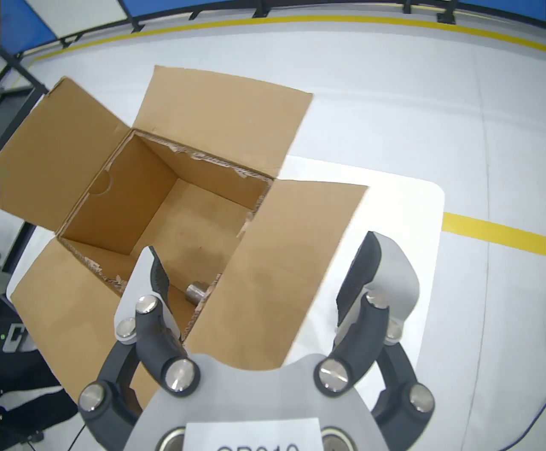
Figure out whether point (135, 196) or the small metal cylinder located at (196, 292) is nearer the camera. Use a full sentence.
Between point (135, 196) and the small metal cylinder located at (196, 292), the nearer to the camera turns out to be the small metal cylinder located at (196, 292).
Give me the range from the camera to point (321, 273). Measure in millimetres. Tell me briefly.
Measured from the camera, point (321, 273) is 202 millimetres away.
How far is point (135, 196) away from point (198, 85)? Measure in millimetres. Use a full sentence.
The vector from point (135, 196) to point (198, 85) has a length of 257 millimetres.
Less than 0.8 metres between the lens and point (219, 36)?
no
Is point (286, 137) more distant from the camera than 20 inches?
no
